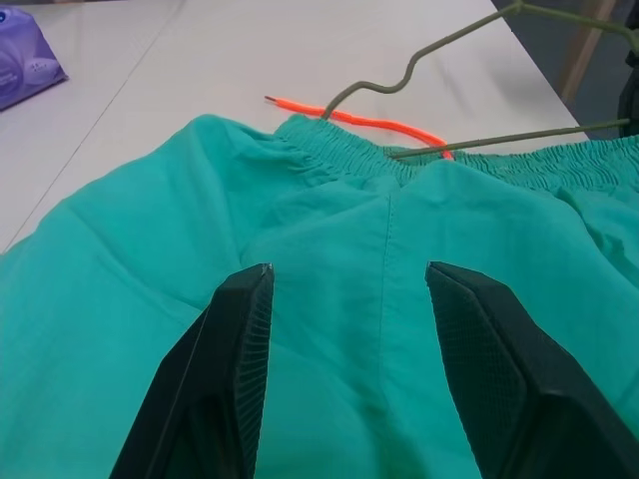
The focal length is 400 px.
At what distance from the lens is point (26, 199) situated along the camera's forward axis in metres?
0.254

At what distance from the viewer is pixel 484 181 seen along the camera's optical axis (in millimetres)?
165

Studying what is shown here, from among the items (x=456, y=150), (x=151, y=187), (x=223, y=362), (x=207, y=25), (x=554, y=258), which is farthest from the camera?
(x=207, y=25)

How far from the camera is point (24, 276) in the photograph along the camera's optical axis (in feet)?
0.525

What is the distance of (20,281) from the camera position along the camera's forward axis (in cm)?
15.9

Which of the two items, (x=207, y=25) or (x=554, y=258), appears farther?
(x=207, y=25)

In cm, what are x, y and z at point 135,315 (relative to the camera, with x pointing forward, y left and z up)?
(16.2, 7.6, -3.1)

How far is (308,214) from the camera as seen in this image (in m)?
0.192

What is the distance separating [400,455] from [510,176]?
6.54 inches

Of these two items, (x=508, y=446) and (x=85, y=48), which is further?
(x=85, y=48)

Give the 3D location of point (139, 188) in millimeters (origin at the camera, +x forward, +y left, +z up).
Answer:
(196, 90, 27)

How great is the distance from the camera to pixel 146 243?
0.181 meters

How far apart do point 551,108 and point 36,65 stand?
41.7 cm

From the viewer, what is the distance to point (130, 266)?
6.88 inches

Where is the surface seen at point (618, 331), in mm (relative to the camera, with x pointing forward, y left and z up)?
(131, -101, -30)

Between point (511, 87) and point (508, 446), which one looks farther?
point (511, 87)

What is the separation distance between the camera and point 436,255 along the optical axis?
164 mm

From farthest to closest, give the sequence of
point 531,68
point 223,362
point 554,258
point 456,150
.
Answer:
point 531,68, point 456,150, point 554,258, point 223,362

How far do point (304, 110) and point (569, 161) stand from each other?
0.181m

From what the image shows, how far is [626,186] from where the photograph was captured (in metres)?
0.214

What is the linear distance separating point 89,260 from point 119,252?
0.012 metres

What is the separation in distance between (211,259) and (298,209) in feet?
0.160

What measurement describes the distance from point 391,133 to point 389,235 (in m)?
0.135
